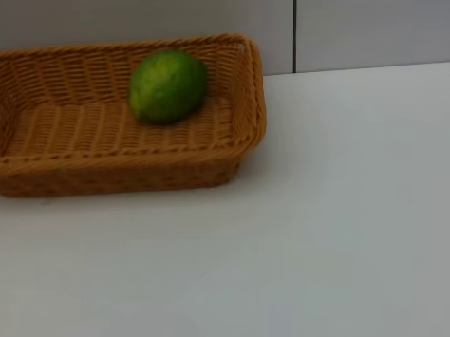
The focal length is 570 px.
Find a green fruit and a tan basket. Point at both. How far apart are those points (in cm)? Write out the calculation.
Green fruit: pixel (167, 89), depth ≈ 57.4 cm
Tan basket: pixel (40, 125), depth ≈ 62.8 cm
Gap in the image plane ≈ 14.7 cm
Depth gap = 62.8 − 57.4 = 5.4 cm
Distance = √(gap in the image plane² + depth gap²) = √(14.7² + 5.4²) = 15.7 cm
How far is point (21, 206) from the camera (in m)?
0.549
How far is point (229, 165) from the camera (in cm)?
51.2
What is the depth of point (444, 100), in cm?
60.8
